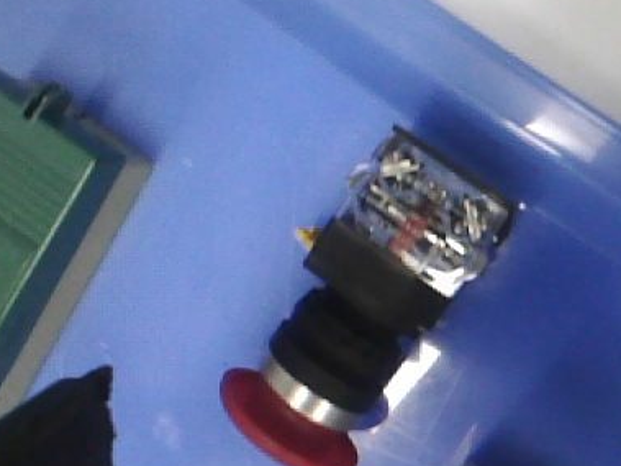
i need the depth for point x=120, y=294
It's about 0.231m away.

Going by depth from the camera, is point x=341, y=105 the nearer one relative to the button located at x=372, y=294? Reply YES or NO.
NO

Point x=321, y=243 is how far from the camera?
It's about 0.184m away.

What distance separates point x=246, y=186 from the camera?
Depth: 0.219m.

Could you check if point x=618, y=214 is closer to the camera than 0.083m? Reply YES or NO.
NO

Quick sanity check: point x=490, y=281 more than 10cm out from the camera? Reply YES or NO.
YES

